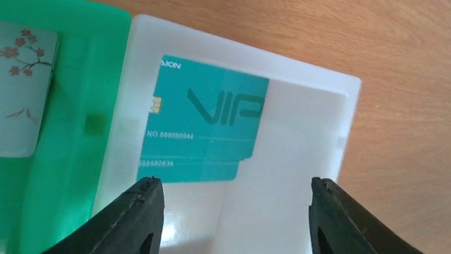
The green tray near (x=32, y=202) sits toward which compass direction, east or west, if this photo was taken with the camera level and looking south?

east

Would pulling the green tray near (x=32, y=202) to the right bring it closer to the centre of the photo?

yes

